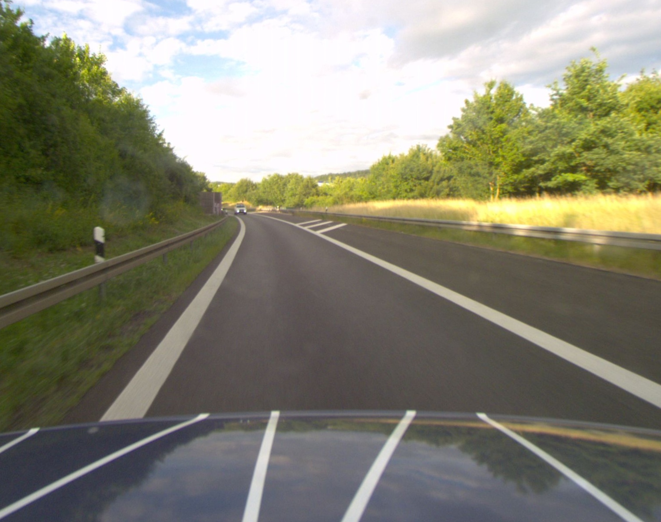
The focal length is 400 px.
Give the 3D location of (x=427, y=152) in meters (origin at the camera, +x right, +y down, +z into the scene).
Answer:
(11.28, -13.29, 49.27)

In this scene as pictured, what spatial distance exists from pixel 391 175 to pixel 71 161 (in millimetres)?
42558

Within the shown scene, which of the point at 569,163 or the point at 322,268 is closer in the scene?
the point at 322,268

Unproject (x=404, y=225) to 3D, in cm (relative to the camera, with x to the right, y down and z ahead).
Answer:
(375, -200, 2214)

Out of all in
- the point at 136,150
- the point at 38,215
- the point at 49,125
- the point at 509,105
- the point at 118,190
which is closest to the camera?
the point at 38,215

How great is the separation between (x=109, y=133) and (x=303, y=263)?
14389mm

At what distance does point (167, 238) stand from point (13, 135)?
8556 mm

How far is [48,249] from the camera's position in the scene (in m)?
8.74

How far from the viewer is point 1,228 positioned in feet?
26.2

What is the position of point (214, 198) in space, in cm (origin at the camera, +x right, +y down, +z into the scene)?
(-1626, -865, 5307)

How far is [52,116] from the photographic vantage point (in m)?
10.8

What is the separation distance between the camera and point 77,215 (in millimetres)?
11786

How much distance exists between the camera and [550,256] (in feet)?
36.1

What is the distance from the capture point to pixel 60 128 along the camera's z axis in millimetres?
11324

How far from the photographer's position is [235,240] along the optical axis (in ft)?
63.2

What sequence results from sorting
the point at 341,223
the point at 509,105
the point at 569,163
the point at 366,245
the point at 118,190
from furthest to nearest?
1. the point at 341,223
2. the point at 509,105
3. the point at 569,163
4. the point at 118,190
5. the point at 366,245

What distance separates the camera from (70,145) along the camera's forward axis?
11.7 meters

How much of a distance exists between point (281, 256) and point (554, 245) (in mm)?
7425

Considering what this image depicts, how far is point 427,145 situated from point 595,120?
26.1 meters

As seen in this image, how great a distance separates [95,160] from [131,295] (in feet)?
38.0

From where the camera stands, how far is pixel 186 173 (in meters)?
30.2

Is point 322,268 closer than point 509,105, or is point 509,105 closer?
point 322,268

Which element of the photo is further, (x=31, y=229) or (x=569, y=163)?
(x=569, y=163)
